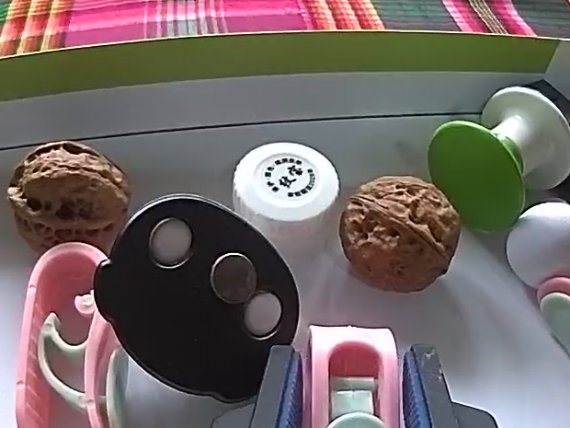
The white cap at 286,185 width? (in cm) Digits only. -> 2.6
